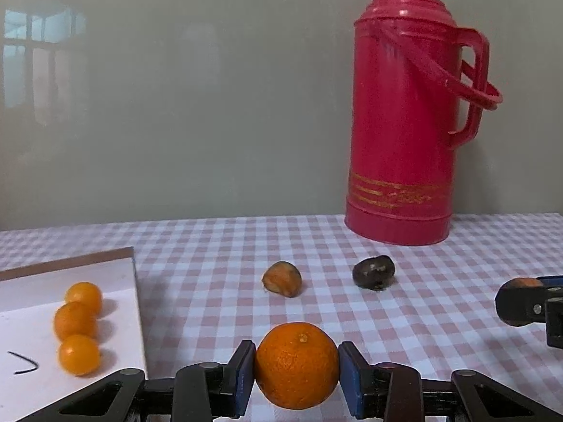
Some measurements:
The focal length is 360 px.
<question>Return the name of the smaller real object: the black rotten fruit @ (373,271) or the tall red thermos.</question>
<answer>the black rotten fruit</answer>
<question>If the tall red thermos is your reference, is the black rotten fruit @ (373,271) up or down in this image?</question>
<answer>down</answer>
<question>Centring the black rotten fruit @ (373,271) horizontally in the frame: does it need to travel right or left?</question>
<answer>left</answer>
